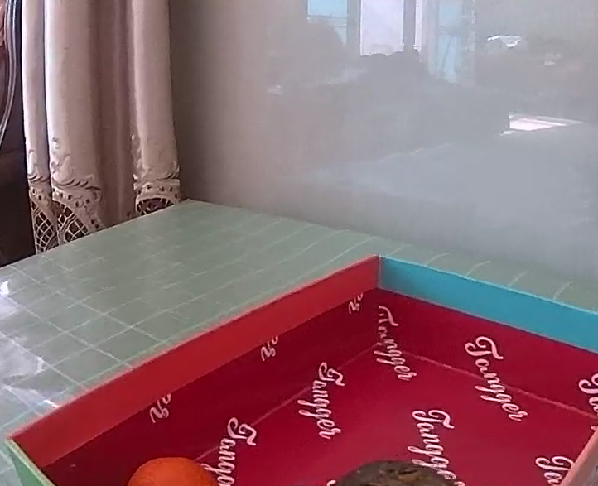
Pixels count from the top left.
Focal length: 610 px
Tell me the distance from the camera to the spot at pixel (246,350).
(a) 288 mm
(b) 155 mm
a

What's the distance to the spot at pixel (266,456) from the camera position?
(a) 64 mm
(b) 554 mm
(c) 131 mm
(d) 270 mm
d

Does the camera see the spot at pixel (404,17) from a shorter distance than the spot at pixel (155,466)?
(a) No
(b) Yes
a

I'd like the distance from the camera to the spot at pixel (196,268).
(a) 3664 mm
(b) 987 mm
(c) 1902 mm
(d) 512 mm
d

